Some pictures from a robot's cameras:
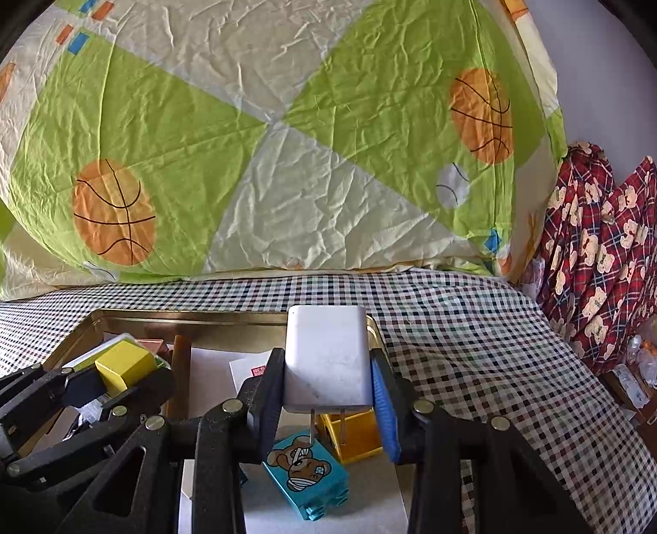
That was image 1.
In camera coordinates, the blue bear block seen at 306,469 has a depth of 4.0 in.
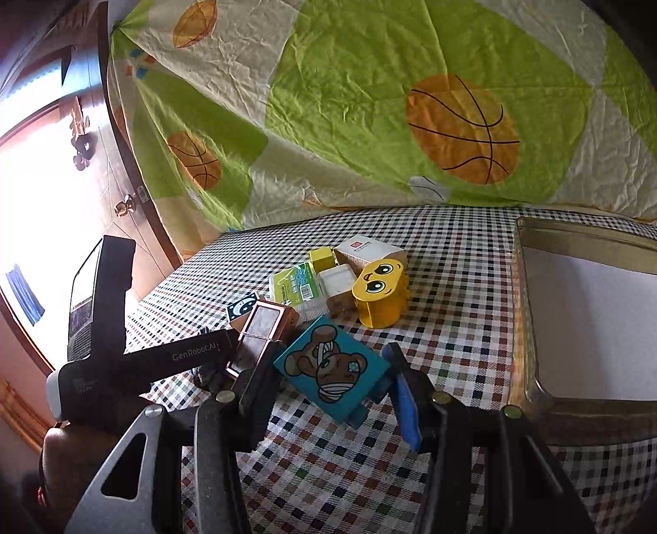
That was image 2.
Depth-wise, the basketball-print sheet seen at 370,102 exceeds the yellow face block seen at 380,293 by 3.3 in.
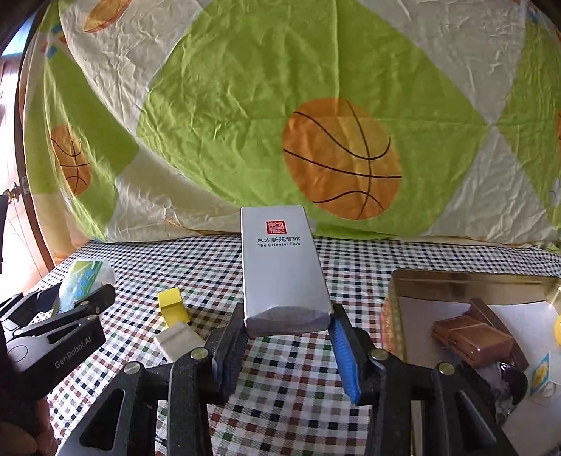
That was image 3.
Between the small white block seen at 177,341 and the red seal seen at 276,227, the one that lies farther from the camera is the small white block.
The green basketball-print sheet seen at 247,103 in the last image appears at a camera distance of 10.2 in.
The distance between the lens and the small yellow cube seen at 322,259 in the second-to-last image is 10.7 in.
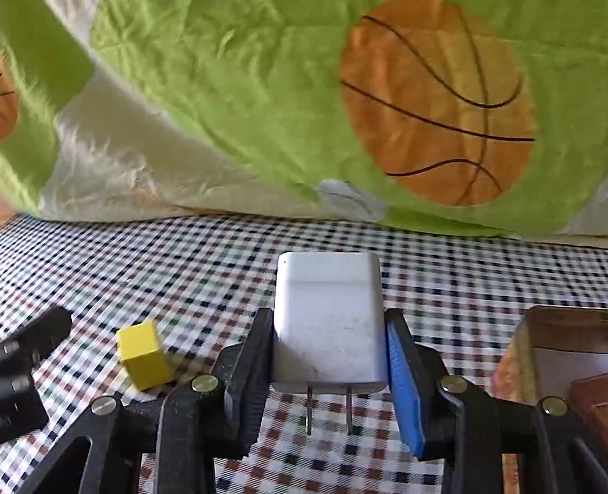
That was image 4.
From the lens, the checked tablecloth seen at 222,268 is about 11.2 in away.
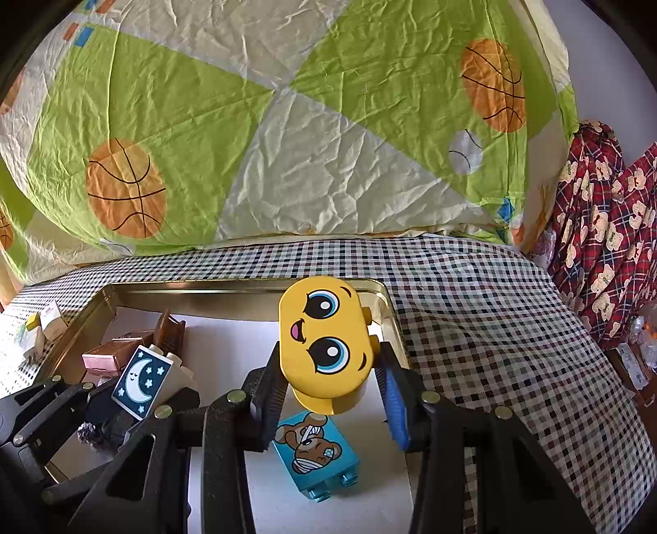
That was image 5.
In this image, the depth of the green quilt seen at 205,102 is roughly 8.4 in.
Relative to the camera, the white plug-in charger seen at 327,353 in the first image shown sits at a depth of 4.2 in.
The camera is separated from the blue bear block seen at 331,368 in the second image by 3.8 in.
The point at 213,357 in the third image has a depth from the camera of 2.8 in.
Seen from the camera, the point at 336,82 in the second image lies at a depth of 10.7 in.
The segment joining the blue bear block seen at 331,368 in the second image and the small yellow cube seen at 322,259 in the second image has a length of 7.3 in.
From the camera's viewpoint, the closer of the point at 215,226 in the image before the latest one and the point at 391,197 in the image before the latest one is the point at 391,197 in the image before the latest one.
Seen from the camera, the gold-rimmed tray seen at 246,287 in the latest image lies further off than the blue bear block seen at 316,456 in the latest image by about 4.1 in.
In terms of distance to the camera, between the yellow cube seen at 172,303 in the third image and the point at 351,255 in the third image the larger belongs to the point at 351,255 in the third image.
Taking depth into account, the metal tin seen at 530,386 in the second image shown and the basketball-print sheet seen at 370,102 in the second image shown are 14.0 in apart.
